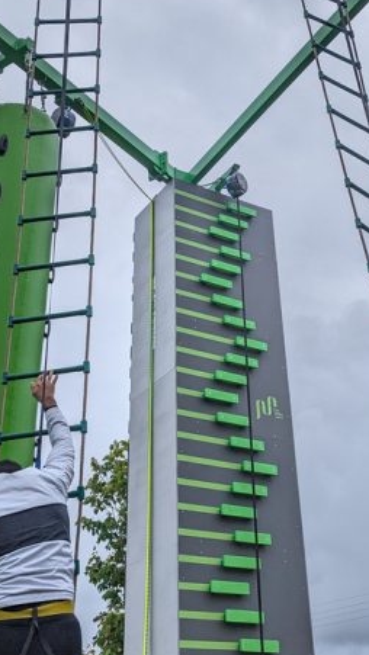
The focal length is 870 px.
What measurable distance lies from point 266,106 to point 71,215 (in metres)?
3.54

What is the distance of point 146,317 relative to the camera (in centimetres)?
795

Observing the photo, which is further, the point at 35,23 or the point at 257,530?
the point at 257,530

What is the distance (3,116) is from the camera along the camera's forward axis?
255 inches

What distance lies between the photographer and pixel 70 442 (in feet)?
12.4

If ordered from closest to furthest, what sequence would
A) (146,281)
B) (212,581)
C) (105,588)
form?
1. (212,581)
2. (146,281)
3. (105,588)

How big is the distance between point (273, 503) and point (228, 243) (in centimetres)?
252

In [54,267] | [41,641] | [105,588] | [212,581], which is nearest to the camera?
[41,641]

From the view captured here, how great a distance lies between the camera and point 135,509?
7111mm

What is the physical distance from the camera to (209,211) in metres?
8.42

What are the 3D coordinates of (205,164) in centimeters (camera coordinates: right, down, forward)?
(22, -168, 889)

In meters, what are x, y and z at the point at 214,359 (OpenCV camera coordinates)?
(0.26, 0.27, 7.59)

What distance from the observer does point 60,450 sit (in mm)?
3680

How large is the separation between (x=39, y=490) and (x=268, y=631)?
12.7 ft

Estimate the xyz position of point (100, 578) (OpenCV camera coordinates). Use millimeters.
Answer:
(-1307, 3937, 14324)

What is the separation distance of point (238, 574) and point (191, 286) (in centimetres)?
248

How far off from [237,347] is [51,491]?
4.54 meters

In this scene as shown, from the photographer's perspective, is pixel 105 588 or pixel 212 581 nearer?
pixel 212 581

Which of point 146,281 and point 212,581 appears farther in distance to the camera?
point 146,281

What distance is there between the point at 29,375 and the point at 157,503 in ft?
7.32

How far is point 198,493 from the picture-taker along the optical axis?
685 centimetres

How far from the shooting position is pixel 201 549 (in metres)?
6.64

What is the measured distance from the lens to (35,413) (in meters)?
5.68
